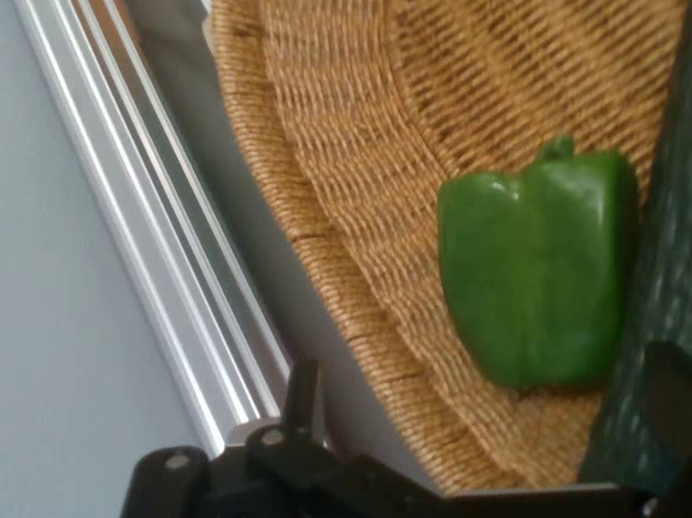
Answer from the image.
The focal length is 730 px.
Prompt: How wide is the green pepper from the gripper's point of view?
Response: 59 mm.

